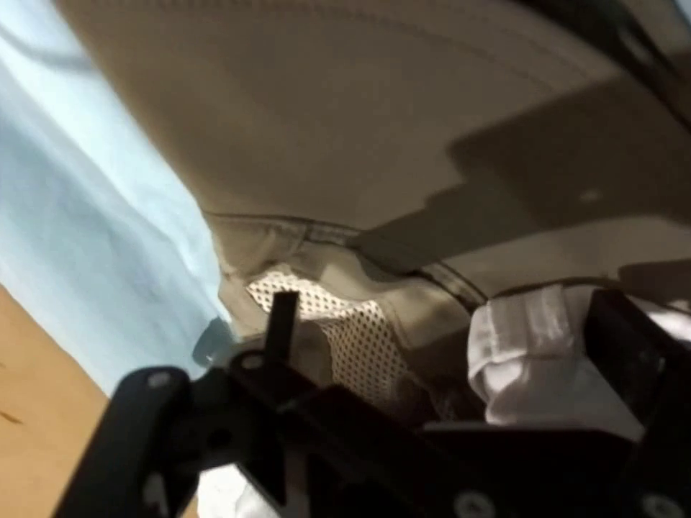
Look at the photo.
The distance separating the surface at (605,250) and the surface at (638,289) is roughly 19 millimeters.
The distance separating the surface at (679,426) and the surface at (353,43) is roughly 92 millimeters.
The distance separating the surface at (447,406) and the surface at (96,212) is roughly 157 millimeters.
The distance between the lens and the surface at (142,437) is 91 millimeters.
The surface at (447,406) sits 203 millimeters from the camera.
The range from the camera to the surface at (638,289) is 153 millimeters.
